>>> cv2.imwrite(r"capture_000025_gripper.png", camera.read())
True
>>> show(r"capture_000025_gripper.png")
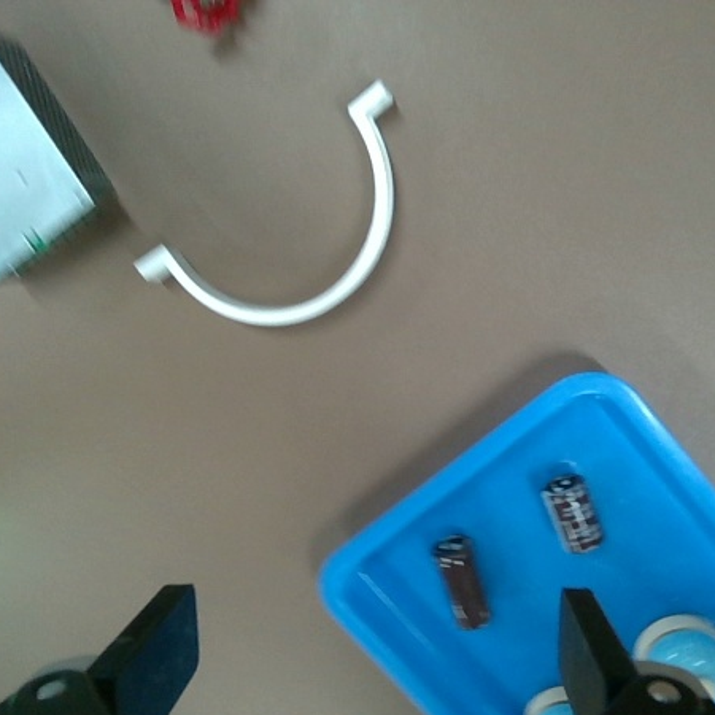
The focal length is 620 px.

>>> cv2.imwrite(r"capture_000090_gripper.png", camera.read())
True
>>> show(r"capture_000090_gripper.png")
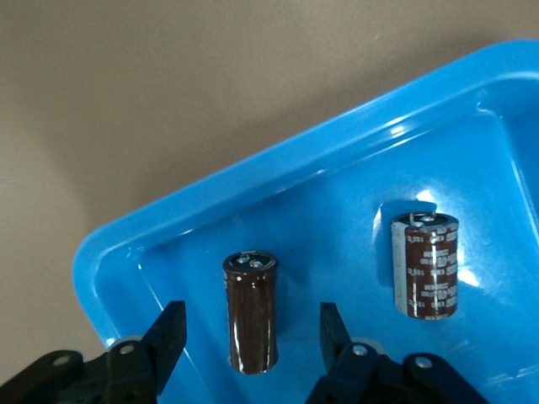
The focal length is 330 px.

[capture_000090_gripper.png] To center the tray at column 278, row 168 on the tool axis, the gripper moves one centimetre to the right and eight centimetres up.
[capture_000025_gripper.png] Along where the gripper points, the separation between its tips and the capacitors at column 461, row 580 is twenty-six centimetres.
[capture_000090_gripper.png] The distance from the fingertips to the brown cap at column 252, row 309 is one centimetre.
